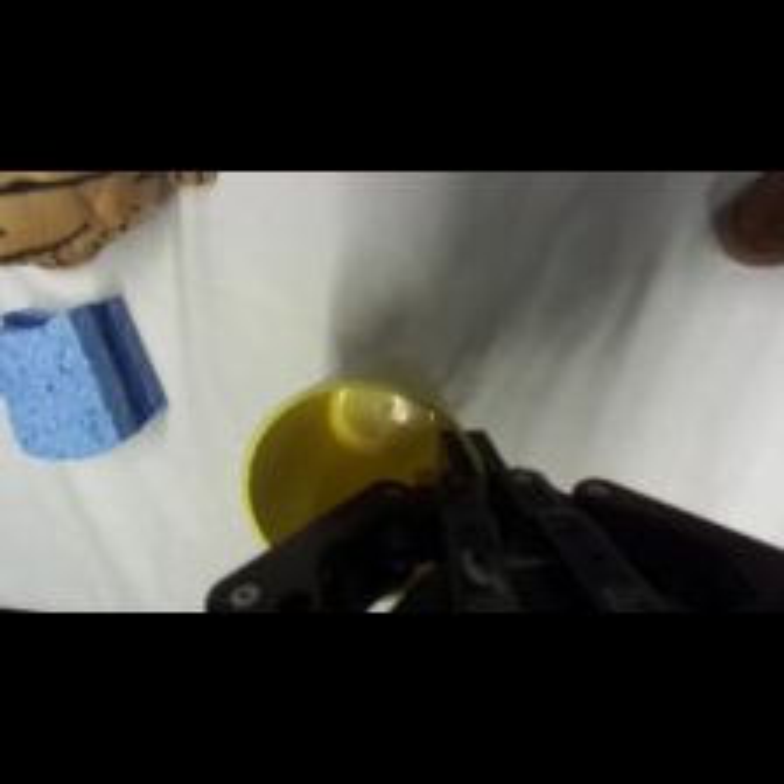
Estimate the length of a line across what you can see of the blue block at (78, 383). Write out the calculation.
Actual size ≈ 7.2 cm
Endpoints: (55, 312), (101, 451)
Size in the image = √((101 − 55)² + (451 − 312)²) = 146 px
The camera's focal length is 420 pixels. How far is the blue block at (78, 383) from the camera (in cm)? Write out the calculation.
Distance from the camera = focal length × actual size / size in the image = 420 × 7.2 / 146 = 20.7 cm
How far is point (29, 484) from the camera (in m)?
0.285
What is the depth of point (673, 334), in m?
0.218
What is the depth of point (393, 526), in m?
0.107
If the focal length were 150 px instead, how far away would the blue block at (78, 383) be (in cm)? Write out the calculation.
Distance from the camera = focal length × actual size / size in the image = 150 × 7.2 / 146 = 7.4 cm
